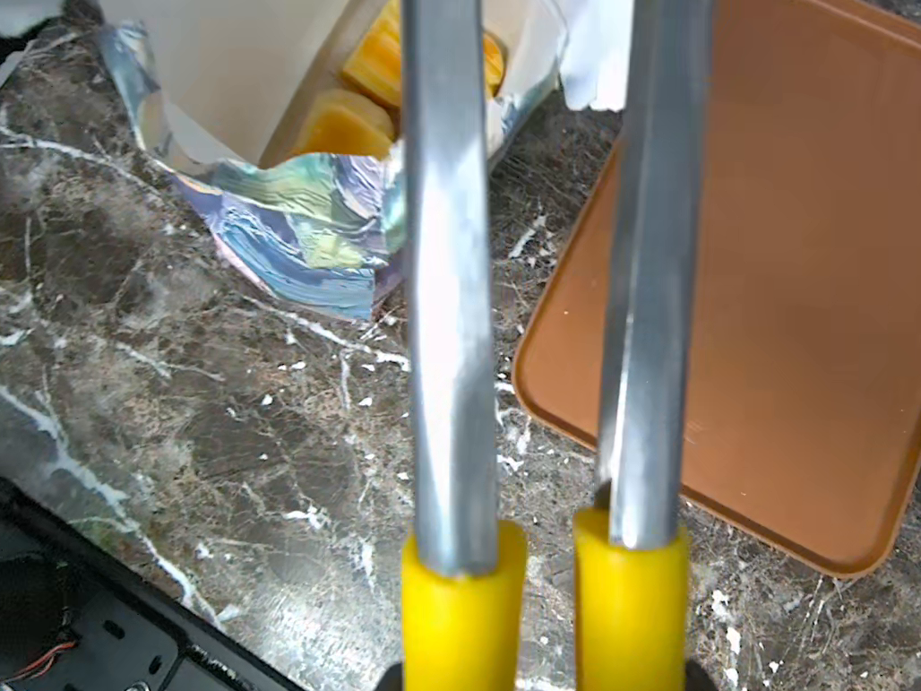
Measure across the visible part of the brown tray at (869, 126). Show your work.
Real size ≈ 38.1 cm
Edge pixels: (721, 516), (886, 13)
Size in pixels = √((886 − 721)² + (516 − 13)²) = 529 px
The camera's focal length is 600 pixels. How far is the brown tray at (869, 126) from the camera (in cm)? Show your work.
Depth = focal length × real size ÷ size in pixels = 600 × 38.1 ÷ 529 = 43.2 cm
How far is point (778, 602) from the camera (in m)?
0.390
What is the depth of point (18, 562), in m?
0.377
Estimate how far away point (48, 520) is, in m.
0.407
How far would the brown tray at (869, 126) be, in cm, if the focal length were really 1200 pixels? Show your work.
Depth = focal length × real size ÷ size in pixels = 1200 × 38.1 ÷ 529 = 86.4 cm
